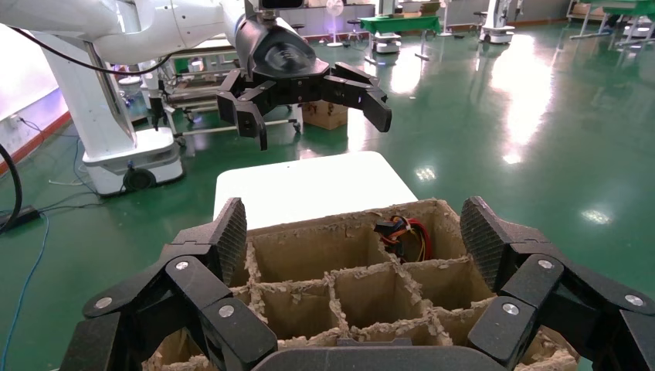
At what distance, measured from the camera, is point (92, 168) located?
220.7cm

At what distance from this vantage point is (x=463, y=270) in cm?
44.0

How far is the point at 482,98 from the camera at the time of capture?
3.764m

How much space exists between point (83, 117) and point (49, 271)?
93.5 cm

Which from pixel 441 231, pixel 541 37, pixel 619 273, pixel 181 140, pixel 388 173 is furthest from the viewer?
pixel 541 37

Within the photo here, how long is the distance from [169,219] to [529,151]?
2.739m

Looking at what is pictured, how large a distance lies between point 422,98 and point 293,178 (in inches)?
123.31

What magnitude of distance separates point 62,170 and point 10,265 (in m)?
1.133

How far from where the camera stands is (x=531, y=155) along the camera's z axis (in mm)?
2641

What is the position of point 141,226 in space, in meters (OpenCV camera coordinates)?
(-1.170, 0.230, 2.081)

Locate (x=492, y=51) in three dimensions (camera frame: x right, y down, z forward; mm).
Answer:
(2724, -2312, 5618)

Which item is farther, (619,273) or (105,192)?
(105,192)

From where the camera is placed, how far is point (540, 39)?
632.7cm

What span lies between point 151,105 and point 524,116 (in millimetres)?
3277

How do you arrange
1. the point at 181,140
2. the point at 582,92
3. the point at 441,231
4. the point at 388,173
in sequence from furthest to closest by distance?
the point at 582,92
the point at 181,140
the point at 388,173
the point at 441,231

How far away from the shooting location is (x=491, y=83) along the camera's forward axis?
4.208m

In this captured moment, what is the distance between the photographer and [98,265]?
1.814m

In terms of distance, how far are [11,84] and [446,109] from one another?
4187 mm

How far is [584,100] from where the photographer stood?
3.615 metres

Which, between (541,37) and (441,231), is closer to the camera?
(441,231)

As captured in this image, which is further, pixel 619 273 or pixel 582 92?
pixel 582 92

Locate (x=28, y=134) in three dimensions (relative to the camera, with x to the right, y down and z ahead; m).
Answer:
(-2.847, -0.511, 3.146)

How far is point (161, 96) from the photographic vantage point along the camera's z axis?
2164 mm
